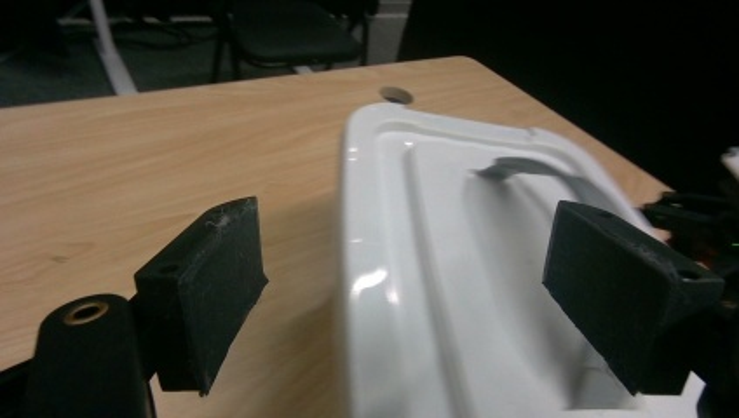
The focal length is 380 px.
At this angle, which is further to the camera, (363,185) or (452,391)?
(363,185)

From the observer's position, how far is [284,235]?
0.319 m

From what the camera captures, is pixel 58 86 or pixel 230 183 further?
pixel 58 86

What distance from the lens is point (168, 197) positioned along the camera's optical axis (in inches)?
12.61

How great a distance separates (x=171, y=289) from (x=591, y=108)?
1.087 meters

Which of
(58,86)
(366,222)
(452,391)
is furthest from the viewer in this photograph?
(58,86)

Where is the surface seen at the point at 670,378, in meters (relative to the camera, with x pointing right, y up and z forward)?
(0.056, -0.032, 0.070)

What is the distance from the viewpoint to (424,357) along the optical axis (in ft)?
0.418

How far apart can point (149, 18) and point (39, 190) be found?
1.973 m

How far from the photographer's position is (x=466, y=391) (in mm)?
123

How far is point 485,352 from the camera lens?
137 millimetres

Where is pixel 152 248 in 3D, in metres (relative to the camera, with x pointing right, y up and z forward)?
(-0.164, -0.029, 0.284)

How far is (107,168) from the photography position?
0.329m

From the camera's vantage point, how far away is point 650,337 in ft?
0.225

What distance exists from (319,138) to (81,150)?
22.4 cm

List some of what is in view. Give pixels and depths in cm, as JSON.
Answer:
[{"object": "white lid", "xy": [454, 262], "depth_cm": 16.3}]

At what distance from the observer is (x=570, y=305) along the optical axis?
9.1 centimetres

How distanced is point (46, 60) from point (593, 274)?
201.0 cm
